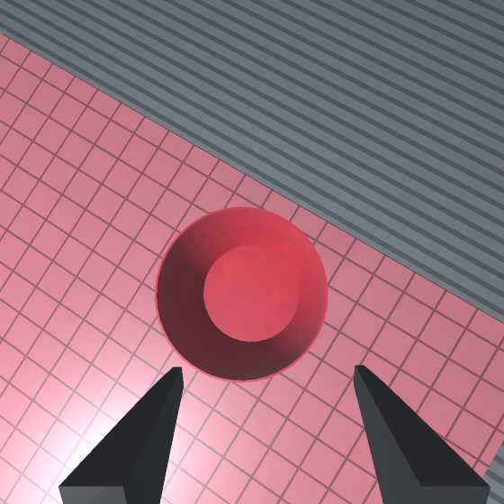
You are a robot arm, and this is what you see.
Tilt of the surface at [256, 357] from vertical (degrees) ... 15 degrees
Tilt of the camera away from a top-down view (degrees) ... 8 degrees
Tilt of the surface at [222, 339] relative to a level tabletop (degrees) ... 70 degrees
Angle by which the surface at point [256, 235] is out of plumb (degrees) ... 18 degrees
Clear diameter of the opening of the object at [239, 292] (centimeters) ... 22.3 centimetres
